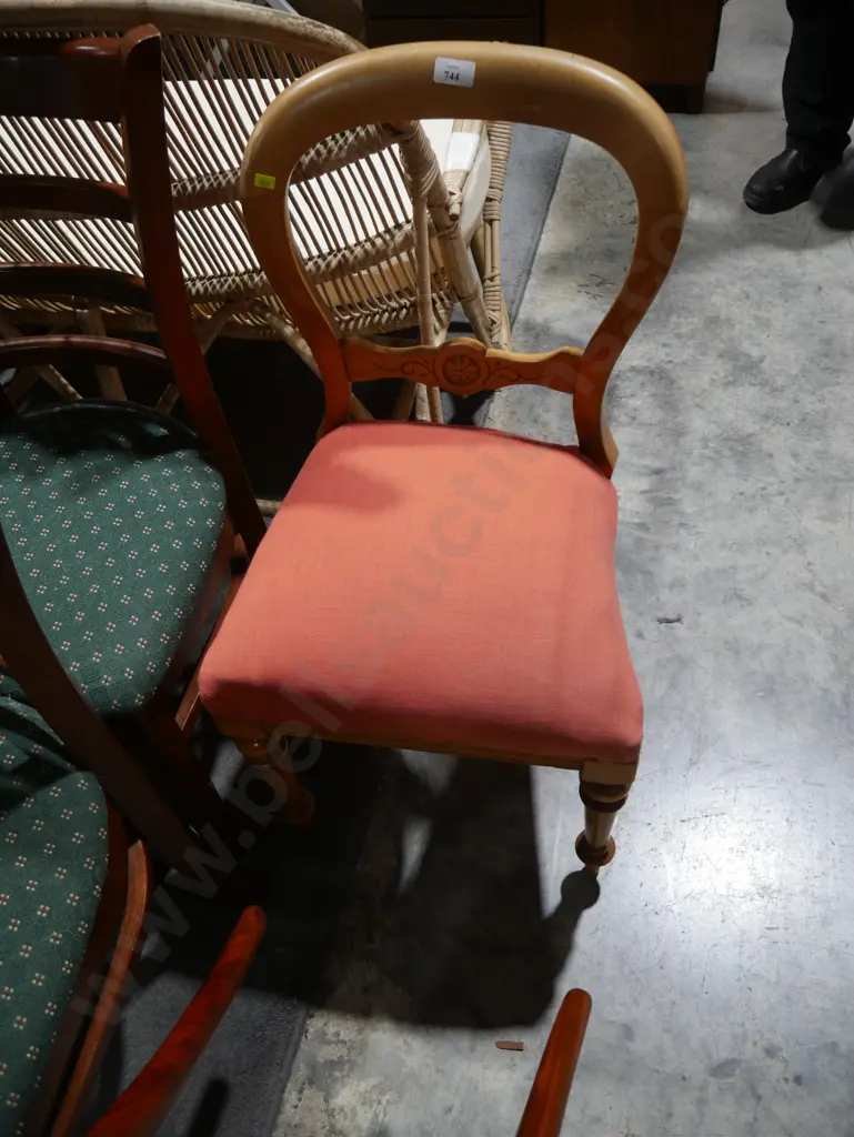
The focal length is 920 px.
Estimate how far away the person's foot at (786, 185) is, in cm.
239.0
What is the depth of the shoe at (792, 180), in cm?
239.0
